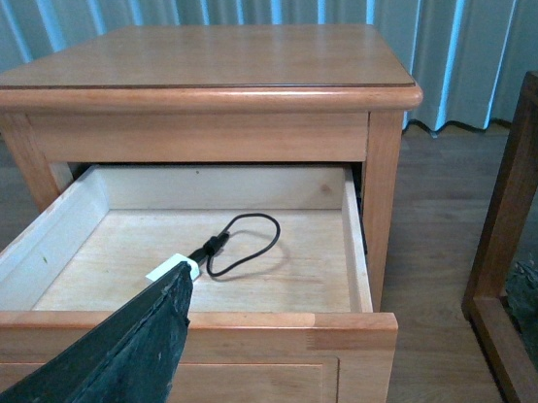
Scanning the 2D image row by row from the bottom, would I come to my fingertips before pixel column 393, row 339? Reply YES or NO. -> NO
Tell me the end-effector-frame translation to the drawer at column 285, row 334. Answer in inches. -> left 1.0 in / down 5.7 in / forward 3.8 in
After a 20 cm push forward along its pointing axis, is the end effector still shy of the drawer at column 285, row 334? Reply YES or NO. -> NO
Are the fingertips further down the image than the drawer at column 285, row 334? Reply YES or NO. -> NO
